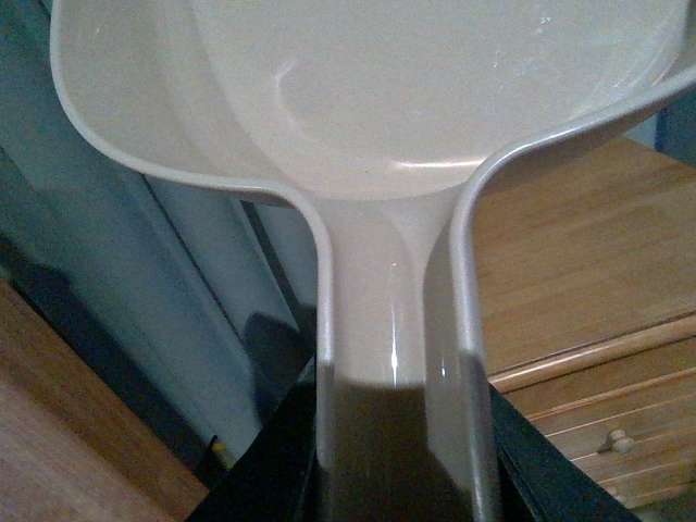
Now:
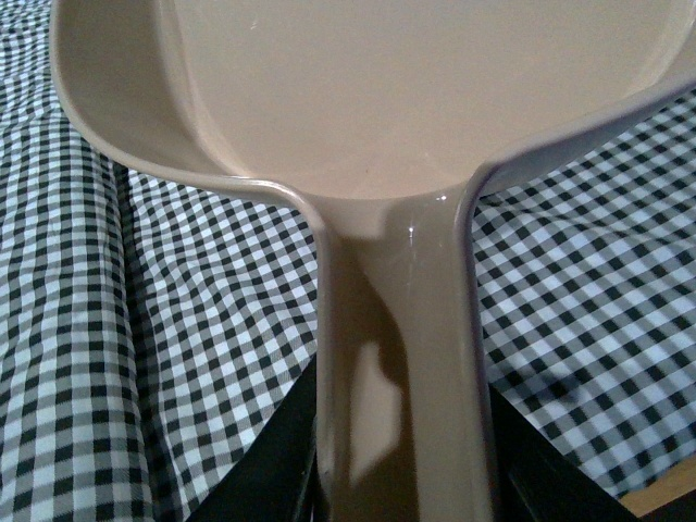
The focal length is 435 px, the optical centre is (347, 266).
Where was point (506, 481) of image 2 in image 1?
on the gripper
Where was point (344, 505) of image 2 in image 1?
on the gripper
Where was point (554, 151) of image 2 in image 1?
on the gripper
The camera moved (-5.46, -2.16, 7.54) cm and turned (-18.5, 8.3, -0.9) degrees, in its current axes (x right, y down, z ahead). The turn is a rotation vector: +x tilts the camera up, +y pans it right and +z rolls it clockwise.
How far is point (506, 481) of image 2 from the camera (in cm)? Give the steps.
In image 1: it moves with the camera, so can't triangulate
Estimated depth ≈ 6.8 cm
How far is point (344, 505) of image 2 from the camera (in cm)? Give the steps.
In image 1: it moves with the camera, so can't triangulate
Estimated depth ≈ 7.0 cm
